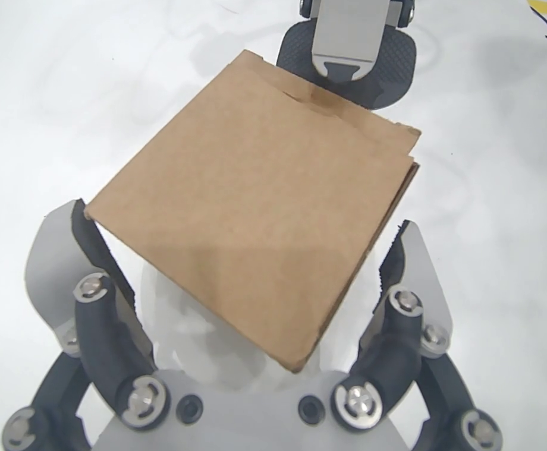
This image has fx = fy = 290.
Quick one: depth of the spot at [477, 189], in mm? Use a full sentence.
From the lens, the spot at [477, 189] is about 191 millimeters away.
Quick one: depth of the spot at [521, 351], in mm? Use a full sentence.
From the lens, the spot at [521, 351] is about 156 millimeters away.
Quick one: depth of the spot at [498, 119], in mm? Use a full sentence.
From the lens, the spot at [498, 119] is about 214 millimeters away.
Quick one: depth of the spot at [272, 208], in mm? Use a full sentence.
From the lens, the spot at [272, 208] is about 87 millimeters away.
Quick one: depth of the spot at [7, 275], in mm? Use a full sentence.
From the lens, the spot at [7, 275] is about 153 millimeters away.
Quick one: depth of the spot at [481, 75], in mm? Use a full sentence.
From the lens, the spot at [481, 75] is about 230 millimeters away.
